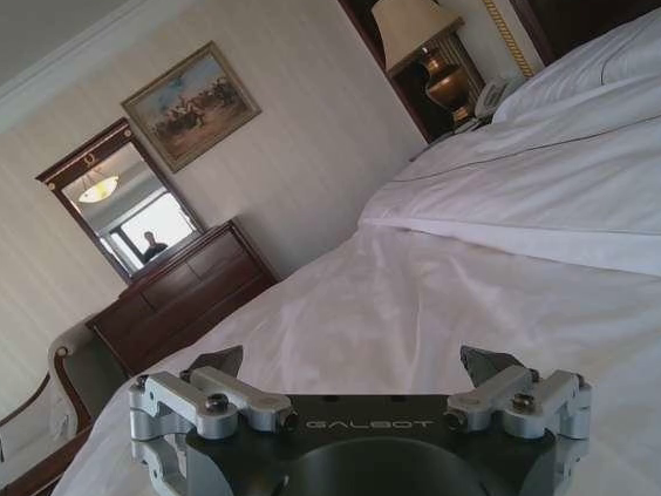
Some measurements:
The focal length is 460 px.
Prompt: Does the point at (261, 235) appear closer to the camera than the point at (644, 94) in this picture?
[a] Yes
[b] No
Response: [b]

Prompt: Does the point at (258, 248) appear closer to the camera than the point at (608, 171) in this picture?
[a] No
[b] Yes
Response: [a]

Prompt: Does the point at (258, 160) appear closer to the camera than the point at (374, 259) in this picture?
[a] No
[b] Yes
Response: [a]

